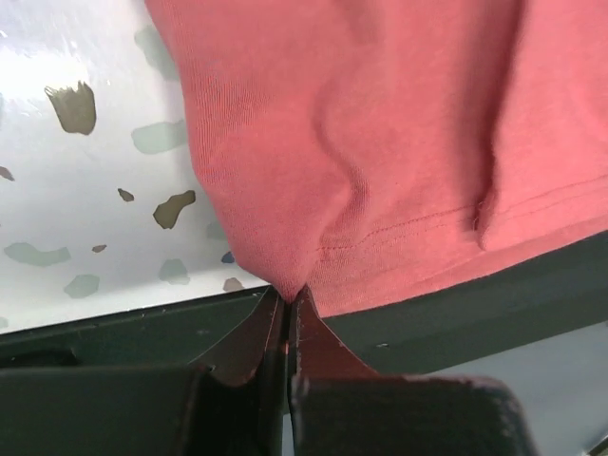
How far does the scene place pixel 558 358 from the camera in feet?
1.16

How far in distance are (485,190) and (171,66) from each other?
13.0cm

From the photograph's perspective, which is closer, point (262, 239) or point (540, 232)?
point (262, 239)

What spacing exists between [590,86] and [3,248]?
0.23 m

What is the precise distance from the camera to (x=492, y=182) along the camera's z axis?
153 millimetres

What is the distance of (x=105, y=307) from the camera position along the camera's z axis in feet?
0.51

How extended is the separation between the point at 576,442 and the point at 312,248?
709 millimetres

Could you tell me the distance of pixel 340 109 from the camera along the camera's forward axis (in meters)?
0.13

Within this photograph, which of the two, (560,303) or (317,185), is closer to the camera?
(317,185)

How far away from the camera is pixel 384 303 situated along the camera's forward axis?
6.54 inches

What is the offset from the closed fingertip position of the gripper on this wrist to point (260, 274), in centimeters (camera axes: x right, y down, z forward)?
(-1.0, -0.8, -1.0)

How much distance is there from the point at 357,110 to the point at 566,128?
91 mm

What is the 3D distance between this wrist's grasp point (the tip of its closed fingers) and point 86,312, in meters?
0.09

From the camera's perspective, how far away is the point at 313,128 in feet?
0.42

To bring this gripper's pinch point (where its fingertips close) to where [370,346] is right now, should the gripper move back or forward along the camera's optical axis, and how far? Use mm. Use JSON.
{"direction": "forward", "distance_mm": 83}

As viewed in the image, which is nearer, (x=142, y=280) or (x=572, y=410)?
(x=142, y=280)

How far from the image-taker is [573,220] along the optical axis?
6.87 inches

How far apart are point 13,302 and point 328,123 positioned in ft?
0.45

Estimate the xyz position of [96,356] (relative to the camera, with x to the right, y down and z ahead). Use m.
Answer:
(-0.097, 0.057, 0.167)

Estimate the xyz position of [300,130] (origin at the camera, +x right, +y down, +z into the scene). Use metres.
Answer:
(-0.003, -0.035, 0.128)

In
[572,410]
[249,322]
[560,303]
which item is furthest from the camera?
[572,410]

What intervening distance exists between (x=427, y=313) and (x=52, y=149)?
8.19 inches

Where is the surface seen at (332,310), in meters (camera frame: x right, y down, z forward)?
(0.010, 0.034, 0.159)

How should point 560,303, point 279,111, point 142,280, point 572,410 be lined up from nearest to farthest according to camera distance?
1. point 279,111
2. point 142,280
3. point 560,303
4. point 572,410

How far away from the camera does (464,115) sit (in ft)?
0.47

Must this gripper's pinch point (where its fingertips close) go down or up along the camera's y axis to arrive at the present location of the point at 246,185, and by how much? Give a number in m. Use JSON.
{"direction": "up", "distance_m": 0.040}

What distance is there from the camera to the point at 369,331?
22.1cm
